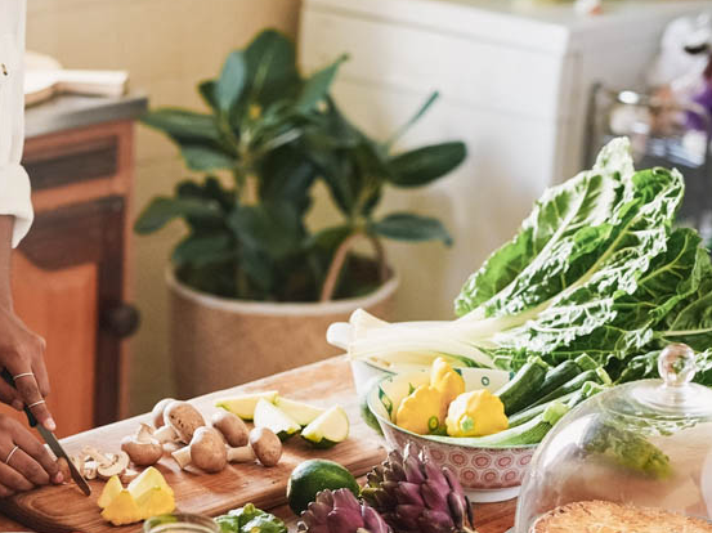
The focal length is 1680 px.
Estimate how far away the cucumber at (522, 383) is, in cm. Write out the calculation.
Edge pixels: (547, 364), (504, 408)
True size ≈ 6.6 cm
Size in the image = √((547 − 504)² + (408 − 364)²) = 62 px
Distance from the camera = focal length × true size / size in the image = 1680 × 6.6 / 62 = 178.8 cm
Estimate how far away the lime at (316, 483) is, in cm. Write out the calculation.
Edge pixels: (287, 502), (356, 478)
True size ≈ 7.2 cm
Size in the image = √((356 − 287)² + (502 − 478)²) = 73 px
Distance from the camera = focal length × true size / size in the image = 1680 × 7.2 / 73 = 165.7 cm
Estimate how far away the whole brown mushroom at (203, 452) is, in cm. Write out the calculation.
Edge pixels: (171, 453), (228, 453)
True size ≈ 5.9 cm
Size in the image = 228 − 171 = 57 px
Distance from the camera = focal length × true size / size in the image = 1680 × 5.9 / 57 = 173.9 cm
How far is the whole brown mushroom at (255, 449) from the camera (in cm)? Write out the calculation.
Edge pixels: (228, 450), (283, 450)
True size ≈ 5.7 cm
Size in the image = 283 − 228 = 55 px
Distance from the camera = focal length × true size / size in the image = 1680 × 5.7 / 55 = 174.1 cm
